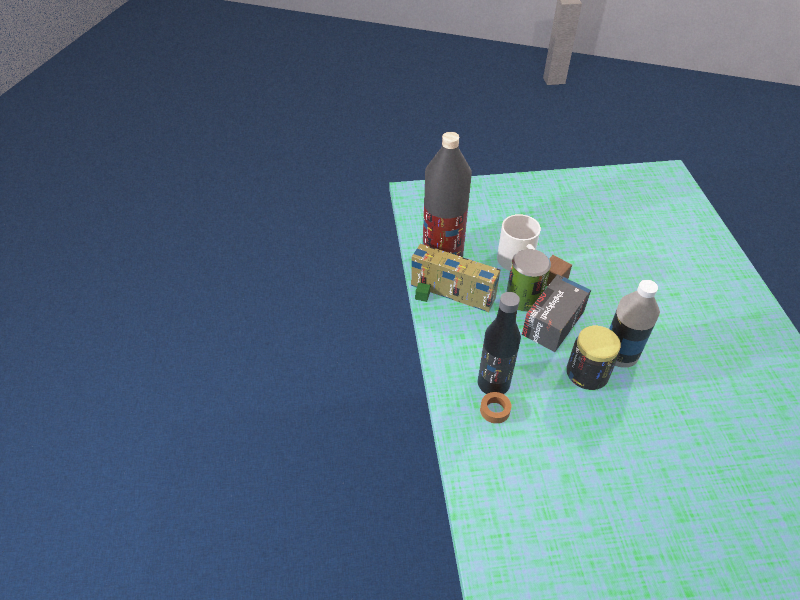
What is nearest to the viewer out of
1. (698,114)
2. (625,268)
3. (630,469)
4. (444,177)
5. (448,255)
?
(630,469)

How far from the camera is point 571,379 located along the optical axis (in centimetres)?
117.8

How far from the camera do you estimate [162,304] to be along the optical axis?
2.344 metres

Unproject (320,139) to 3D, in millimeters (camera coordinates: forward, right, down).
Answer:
(3021, -371, -750)

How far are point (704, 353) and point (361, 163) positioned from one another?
1.965 meters

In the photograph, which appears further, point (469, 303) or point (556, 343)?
point (469, 303)

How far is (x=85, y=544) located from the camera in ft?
5.799

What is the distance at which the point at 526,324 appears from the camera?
4.035ft

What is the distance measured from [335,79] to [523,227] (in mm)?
2314

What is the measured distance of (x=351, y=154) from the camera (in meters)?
2.944

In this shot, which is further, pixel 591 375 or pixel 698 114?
pixel 698 114

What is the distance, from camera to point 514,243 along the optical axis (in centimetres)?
131.5

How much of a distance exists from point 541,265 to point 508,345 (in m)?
0.240

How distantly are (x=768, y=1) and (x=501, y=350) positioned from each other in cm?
300.4

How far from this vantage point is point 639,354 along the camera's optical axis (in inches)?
46.78

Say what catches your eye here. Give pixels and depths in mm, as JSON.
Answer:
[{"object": "jar", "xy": [593, 357], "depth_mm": 1105}]

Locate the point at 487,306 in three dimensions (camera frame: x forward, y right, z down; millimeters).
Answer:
(1285, 174, 13)

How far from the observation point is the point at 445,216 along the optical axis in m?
1.248
